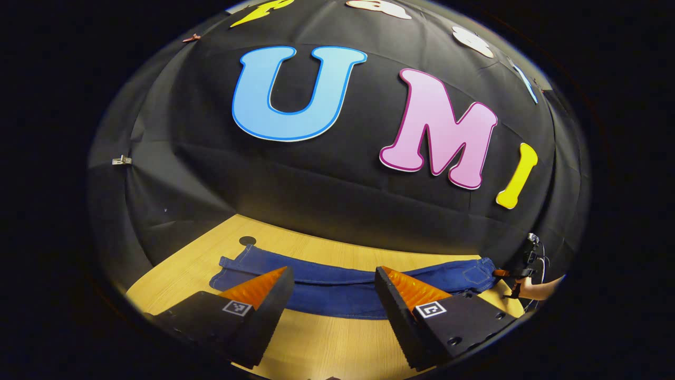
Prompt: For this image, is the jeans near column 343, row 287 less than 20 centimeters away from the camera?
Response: no

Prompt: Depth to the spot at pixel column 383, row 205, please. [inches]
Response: 17.7 inches

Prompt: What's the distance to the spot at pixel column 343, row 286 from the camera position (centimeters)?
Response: 36.0 centimeters

